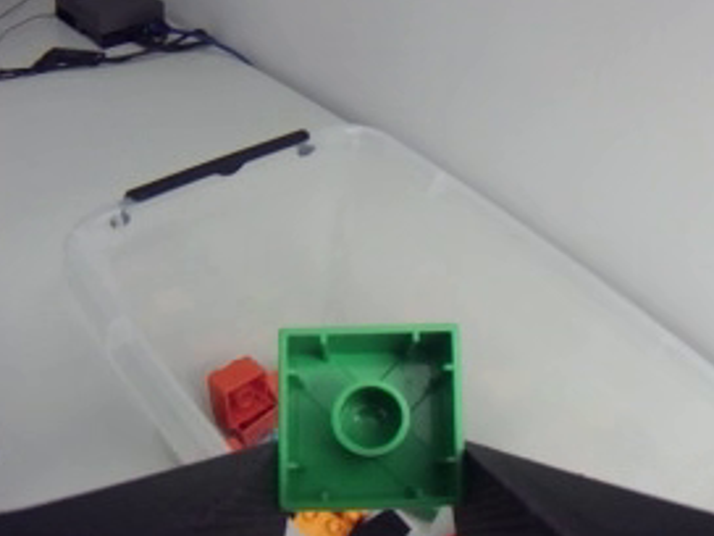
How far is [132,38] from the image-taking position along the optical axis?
0.850 m

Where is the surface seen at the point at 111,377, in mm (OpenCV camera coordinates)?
(-177, 77, 400)

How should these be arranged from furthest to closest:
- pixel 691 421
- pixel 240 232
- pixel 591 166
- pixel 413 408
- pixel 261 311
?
pixel 591 166
pixel 261 311
pixel 240 232
pixel 691 421
pixel 413 408

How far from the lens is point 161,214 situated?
0.901ft

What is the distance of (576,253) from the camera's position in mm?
562

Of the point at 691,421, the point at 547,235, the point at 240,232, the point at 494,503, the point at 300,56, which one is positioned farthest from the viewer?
the point at 300,56

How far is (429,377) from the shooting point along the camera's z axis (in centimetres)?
10.8

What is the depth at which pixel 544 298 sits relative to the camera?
0.279 meters

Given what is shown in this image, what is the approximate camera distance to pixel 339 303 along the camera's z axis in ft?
1.273

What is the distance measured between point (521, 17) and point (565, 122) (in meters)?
0.105

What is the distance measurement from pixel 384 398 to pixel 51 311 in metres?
0.421

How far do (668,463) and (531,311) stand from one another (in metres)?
0.102

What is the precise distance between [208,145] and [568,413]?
19.52 inches

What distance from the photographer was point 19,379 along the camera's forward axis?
1.264 feet

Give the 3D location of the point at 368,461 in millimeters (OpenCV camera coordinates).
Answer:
(2, 33, 100)

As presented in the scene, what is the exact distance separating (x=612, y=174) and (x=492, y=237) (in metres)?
0.268

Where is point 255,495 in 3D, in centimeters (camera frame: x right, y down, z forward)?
(-1.4, 3.1, 7.8)

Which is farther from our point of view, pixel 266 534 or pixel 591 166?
pixel 591 166

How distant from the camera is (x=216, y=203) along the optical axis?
0.295 metres

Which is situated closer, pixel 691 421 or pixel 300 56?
pixel 691 421

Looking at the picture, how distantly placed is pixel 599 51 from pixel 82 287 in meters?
0.435

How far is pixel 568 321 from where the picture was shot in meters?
0.272

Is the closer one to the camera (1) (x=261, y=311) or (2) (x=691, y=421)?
(2) (x=691, y=421)
